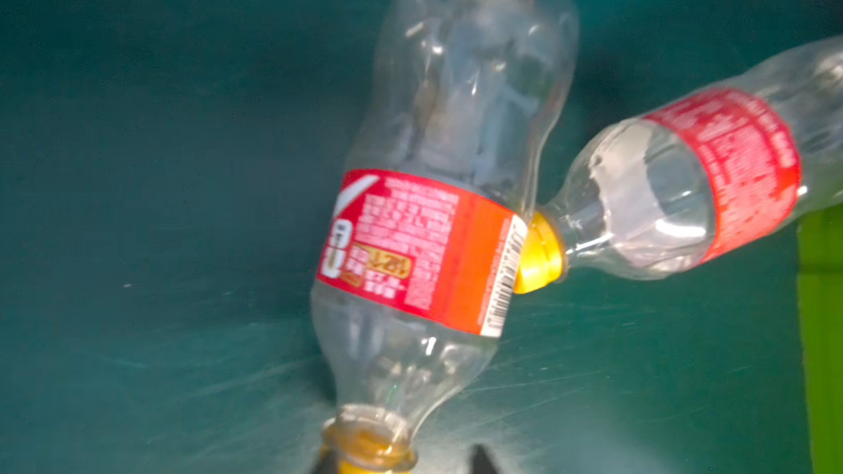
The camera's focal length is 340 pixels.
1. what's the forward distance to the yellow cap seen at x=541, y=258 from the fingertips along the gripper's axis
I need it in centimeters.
Around 5.1 centimeters.
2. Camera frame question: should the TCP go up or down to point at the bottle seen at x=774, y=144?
Up.
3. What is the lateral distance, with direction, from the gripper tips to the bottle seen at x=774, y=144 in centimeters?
Right by 12.5 centimeters.
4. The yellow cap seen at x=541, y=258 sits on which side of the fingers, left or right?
Right.
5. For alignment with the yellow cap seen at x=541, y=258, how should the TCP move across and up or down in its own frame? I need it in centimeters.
Right by 5.3 centimeters, up by 2.9 centimeters.
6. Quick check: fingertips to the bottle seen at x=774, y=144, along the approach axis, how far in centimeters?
Around 5.3 centimeters.
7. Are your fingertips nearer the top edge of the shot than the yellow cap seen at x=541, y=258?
No.
